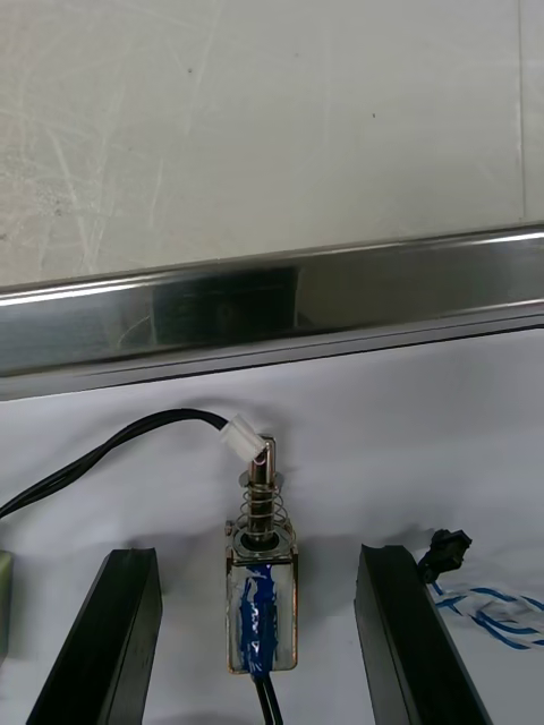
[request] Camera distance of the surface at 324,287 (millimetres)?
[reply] 67 millimetres
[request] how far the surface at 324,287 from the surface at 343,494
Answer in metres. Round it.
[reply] 0.06 metres
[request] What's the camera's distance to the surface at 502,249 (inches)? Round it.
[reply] 3 inches
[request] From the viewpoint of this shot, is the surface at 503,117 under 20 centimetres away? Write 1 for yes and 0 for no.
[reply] 1
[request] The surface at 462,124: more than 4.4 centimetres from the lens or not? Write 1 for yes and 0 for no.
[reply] 1
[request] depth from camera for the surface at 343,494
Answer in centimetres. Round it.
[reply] 11 centimetres
